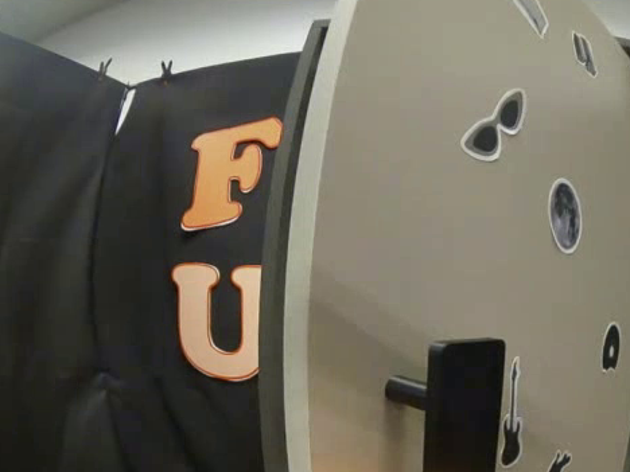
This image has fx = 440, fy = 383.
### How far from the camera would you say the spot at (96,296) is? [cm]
106.1 cm

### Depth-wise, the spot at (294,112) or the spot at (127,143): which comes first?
The spot at (294,112)

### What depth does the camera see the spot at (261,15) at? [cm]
129.3 cm

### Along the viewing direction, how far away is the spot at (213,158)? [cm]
107.5 cm

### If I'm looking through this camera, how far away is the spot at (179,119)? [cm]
117.2 cm

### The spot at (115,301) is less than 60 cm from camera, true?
Nope

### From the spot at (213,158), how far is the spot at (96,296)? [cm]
49.7 cm

